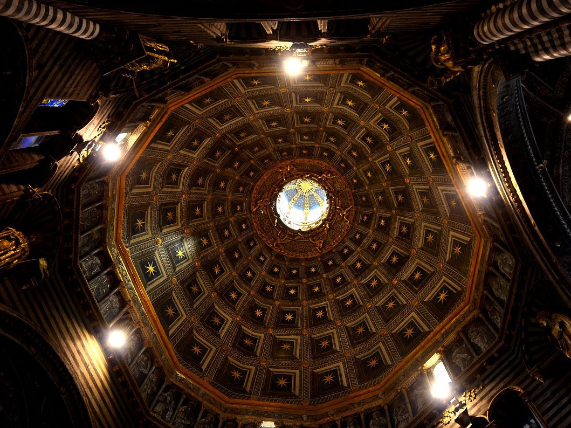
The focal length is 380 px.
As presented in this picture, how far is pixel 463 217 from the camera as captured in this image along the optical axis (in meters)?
19.1

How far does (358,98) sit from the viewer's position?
19.9m

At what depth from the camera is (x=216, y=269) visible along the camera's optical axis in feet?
82.0

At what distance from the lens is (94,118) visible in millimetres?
13092

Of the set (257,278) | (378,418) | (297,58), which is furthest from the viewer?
(257,278)

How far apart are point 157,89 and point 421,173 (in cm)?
1413

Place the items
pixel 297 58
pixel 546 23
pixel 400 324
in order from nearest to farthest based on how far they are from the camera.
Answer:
pixel 546 23, pixel 297 58, pixel 400 324

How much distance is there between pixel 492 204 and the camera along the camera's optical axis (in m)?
15.4

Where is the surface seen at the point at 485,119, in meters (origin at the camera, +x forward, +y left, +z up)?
(13.72, -7.12, 3.37)

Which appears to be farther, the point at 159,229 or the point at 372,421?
the point at 159,229

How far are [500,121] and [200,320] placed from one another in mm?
18661

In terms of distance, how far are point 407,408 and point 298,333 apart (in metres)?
8.40

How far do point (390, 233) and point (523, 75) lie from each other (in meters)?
14.2

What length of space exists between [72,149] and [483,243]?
17296 mm

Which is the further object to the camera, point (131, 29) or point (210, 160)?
point (210, 160)

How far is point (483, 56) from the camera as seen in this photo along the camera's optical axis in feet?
37.9

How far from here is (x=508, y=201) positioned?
1438 centimetres

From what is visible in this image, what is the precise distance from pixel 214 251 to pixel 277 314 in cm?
587

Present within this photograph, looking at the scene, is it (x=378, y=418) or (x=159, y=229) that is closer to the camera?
(x=378, y=418)

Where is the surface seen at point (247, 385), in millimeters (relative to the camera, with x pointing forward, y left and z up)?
(21553, 2153, -9610)

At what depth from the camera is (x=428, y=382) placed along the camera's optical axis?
17.9 m

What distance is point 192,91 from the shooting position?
54.3ft

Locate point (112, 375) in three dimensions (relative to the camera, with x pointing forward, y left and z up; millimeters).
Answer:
(15956, 7210, -6746)
